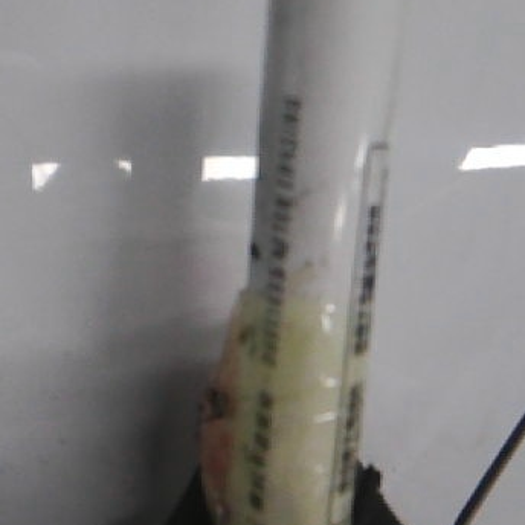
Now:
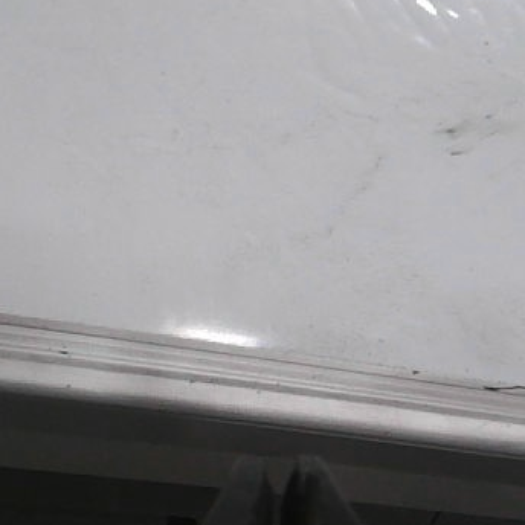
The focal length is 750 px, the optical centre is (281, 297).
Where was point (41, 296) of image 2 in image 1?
out of view
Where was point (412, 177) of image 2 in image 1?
out of view
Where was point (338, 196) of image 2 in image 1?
out of view
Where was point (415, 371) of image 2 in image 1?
out of view
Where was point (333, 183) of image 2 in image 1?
out of view
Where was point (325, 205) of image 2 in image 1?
out of view
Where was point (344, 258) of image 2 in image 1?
out of view
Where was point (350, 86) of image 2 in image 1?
out of view
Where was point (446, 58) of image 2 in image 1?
out of view
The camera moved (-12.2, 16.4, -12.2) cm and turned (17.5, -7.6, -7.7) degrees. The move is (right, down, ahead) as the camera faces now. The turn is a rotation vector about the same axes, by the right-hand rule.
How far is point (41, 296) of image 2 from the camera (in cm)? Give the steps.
Match in image 1: out of view, so can't triangulate
Depth by eye ≈ 18.9 cm
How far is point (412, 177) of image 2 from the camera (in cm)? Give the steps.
Match in image 1: out of view, so can't triangulate
Depth by eye ≈ 21.3 cm
